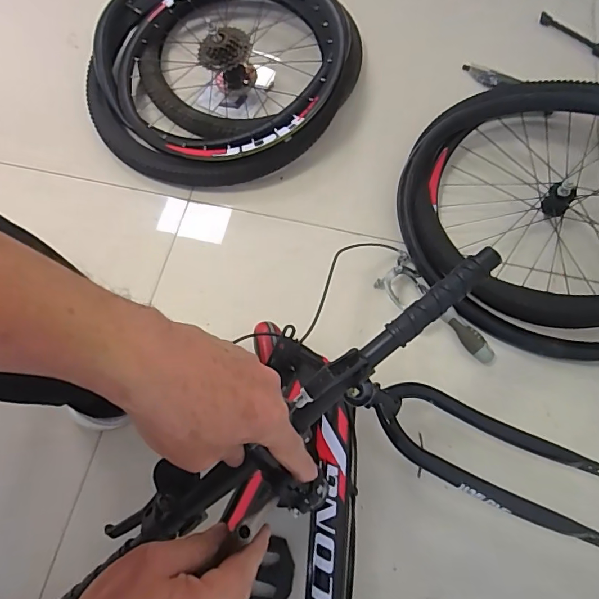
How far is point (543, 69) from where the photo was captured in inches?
39.46

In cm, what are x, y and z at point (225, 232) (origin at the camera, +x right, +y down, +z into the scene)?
(-14.3, -13.1, 86.1)

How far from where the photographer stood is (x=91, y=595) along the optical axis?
0.279 m

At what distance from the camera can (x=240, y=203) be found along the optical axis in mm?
874

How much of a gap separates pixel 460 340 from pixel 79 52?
104.1cm

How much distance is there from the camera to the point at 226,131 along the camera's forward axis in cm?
87.0

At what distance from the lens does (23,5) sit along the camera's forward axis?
43.64 inches

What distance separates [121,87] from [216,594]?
37.88 inches

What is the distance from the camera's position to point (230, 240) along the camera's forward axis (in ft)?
2.813

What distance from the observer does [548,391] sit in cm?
74.3

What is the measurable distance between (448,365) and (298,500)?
18.29 inches

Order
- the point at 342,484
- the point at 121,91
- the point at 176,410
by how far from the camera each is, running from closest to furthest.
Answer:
the point at 176,410
the point at 342,484
the point at 121,91

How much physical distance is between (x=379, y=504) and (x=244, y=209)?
0.571 meters

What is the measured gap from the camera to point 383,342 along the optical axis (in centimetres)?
42.8

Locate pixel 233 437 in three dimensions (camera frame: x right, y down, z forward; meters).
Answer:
(-0.040, 0.082, 0.275)

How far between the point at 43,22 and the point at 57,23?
0.132 feet

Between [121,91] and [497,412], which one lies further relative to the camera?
[121,91]

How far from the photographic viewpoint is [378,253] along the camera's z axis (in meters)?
0.804

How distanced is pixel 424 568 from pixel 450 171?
0.678 meters

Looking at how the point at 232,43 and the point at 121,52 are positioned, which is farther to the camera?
the point at 121,52

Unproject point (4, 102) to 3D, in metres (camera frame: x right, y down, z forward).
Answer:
(-0.695, -0.466, 1.051)

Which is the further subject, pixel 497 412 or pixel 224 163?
pixel 224 163

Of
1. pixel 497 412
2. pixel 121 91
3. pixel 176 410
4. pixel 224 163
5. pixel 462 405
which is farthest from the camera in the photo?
pixel 121 91
